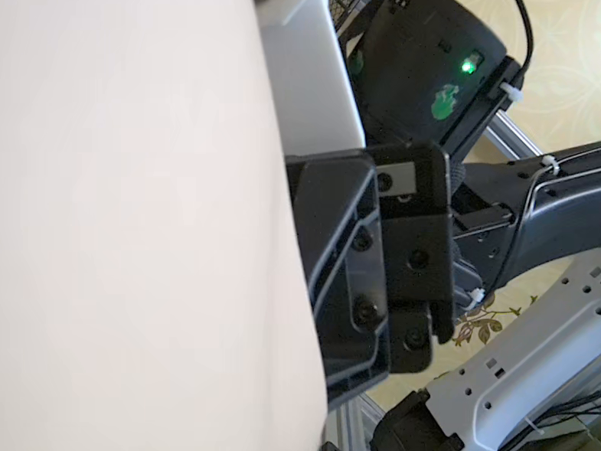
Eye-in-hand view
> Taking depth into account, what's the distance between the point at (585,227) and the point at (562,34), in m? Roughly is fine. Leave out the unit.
0.51
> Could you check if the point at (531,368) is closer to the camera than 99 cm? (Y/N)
Y.
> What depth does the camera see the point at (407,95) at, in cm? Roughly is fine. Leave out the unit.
20
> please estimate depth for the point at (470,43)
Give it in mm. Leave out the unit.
193
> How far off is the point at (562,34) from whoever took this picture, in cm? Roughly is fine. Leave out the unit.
72
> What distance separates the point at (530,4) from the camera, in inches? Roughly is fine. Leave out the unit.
28
